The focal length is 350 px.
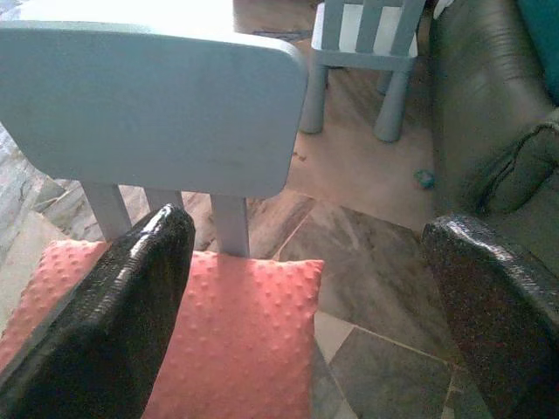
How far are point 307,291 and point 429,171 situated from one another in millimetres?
761

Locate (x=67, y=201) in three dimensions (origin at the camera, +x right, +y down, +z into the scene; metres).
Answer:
(-0.628, -0.001, 1.047)

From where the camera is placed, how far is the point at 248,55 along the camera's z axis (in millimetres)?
336

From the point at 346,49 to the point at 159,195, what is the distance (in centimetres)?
71.7

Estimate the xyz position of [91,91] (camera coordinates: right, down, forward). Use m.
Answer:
(-0.201, -0.117, 0.377)

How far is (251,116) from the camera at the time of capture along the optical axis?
37.5 centimetres

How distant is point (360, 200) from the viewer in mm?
1029

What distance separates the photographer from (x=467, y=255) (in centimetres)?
8.0

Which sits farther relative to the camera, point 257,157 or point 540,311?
point 257,157

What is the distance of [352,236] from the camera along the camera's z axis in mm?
960

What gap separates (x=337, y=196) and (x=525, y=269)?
0.977m

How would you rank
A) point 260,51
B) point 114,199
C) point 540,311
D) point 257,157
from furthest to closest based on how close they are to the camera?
point 114,199 > point 257,157 > point 260,51 > point 540,311

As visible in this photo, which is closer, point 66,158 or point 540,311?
point 540,311

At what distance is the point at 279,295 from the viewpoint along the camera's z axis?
1.530 feet

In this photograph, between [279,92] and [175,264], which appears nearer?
[175,264]

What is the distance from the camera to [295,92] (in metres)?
0.352

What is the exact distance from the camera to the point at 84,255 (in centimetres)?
51.8

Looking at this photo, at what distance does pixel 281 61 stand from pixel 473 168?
0.450 metres

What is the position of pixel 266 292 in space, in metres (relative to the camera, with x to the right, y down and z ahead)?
(-0.018, 0.120, 0.468)

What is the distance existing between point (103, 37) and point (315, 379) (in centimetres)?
72.4

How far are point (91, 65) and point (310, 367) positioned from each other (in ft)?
1.363

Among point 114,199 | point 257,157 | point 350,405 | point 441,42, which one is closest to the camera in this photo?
point 257,157

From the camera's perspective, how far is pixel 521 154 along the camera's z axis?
1.689 feet
